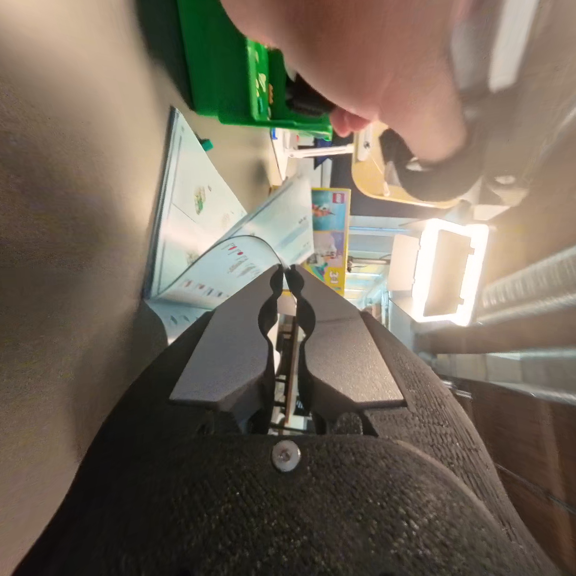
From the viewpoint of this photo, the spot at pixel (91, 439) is 12 centimetres away.
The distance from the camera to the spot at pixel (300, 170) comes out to 165 centimetres.
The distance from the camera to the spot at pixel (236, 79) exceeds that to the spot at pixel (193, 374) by 8 centimetres.
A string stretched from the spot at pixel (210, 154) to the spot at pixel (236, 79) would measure 7 centimetres.
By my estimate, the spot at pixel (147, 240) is 14 centimetres from the camera.
